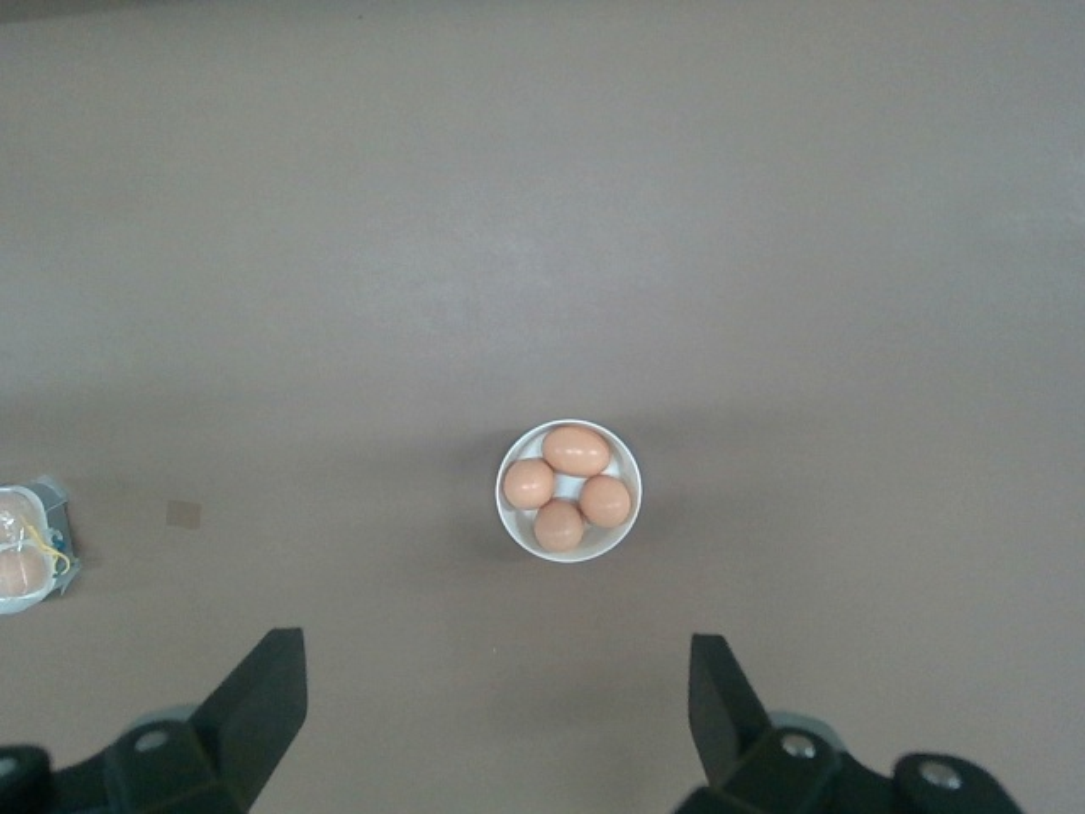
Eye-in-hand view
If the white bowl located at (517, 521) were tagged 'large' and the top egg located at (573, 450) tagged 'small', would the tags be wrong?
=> no
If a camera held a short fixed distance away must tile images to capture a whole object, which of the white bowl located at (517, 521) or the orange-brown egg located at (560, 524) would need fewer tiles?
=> the orange-brown egg
